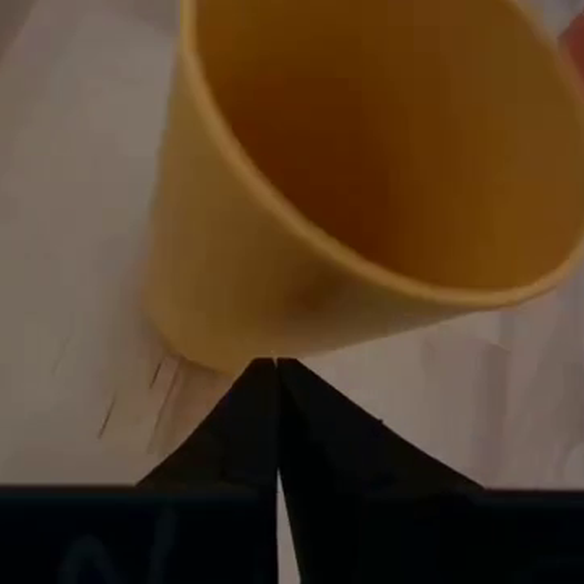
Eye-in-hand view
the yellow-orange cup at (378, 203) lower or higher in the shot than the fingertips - higher
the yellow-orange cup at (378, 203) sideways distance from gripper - right: 0.032 m
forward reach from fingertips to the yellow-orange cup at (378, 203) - 0.059 m
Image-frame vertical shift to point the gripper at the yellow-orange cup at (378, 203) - up
